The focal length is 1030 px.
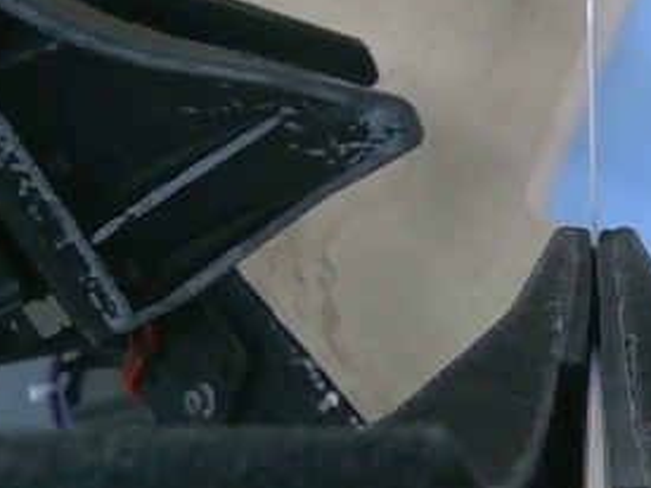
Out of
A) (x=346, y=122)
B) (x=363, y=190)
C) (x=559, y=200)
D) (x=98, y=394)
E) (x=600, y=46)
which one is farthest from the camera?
(x=98, y=394)

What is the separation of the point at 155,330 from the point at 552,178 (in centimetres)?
22.6

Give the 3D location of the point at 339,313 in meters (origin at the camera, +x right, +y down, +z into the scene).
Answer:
(0.007, 0.025, 0.397)

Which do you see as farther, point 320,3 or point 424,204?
point 320,3

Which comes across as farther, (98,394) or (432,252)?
(98,394)

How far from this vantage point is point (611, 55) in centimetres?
27.9

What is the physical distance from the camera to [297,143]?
243 millimetres

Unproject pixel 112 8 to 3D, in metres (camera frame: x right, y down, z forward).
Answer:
(-0.050, -0.057, 0.266)

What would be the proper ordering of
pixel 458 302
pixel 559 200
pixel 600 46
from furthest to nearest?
1. pixel 458 302
2. pixel 559 200
3. pixel 600 46

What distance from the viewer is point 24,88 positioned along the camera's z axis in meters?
0.22

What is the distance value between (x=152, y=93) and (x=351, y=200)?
0.533 feet

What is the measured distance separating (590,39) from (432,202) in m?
0.09

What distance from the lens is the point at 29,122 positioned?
224mm

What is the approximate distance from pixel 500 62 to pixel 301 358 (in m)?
0.15

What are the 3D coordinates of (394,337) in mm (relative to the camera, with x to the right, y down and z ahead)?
(25, 33, 374)

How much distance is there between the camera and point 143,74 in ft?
0.74

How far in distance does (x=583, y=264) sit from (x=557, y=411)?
0.04 metres

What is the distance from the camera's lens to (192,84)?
0.751 ft

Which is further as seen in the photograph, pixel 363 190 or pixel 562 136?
pixel 363 190

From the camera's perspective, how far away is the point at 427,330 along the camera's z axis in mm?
359

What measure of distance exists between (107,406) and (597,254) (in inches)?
16.89

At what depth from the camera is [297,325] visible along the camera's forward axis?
1.373 ft

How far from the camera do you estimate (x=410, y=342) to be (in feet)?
1.21
